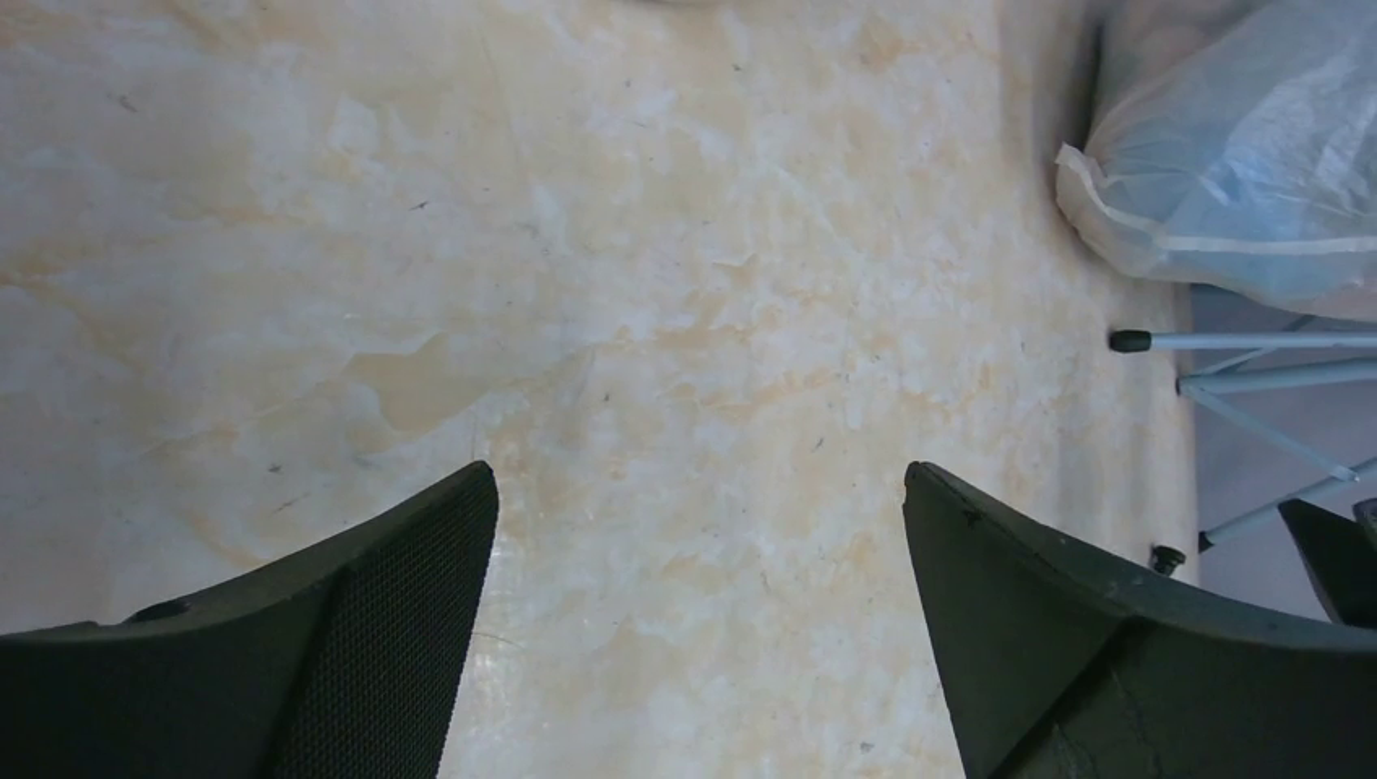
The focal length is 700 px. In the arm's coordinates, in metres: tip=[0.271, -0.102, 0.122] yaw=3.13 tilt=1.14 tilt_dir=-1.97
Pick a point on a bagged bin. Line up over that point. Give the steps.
Bagged bin: pixel (1217, 187)
Where the gripper would land: (488, 478)
Offset right in the image ≈ 0.395 m
Offset up in the image ≈ 0.175 m
Image right, in the arm's axes = (cos(yaw), sin(yaw)) = (cos(3.13), sin(3.13)) = (-1.000, 0.012)
Image up, in the arm's axes = (-sin(yaw), cos(yaw)) = (-0.012, -1.000)
Move = offset right · image right + offset up · image up = 0.395 · (-1.000, 0.012) + 0.175 · (-0.012, -1.000) = (-0.397, -0.170) m
Goal = tip + move = (0.271, -0.102) + (-0.397, -0.170) = (-0.126, -0.272) m
Length of the move = √((-0.397)² + (-0.170)²) = 0.432 m
Already lined up (within 0.02 m)? 0.432 ≥ 0.02, so no
